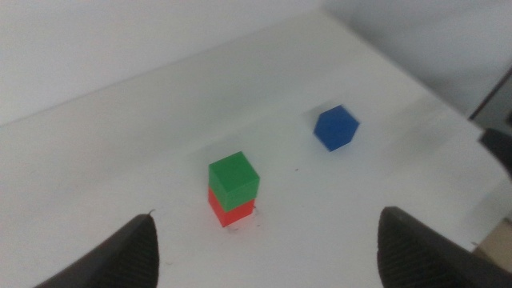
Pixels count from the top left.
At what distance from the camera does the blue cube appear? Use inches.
23.9 in
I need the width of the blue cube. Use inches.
2.6 in
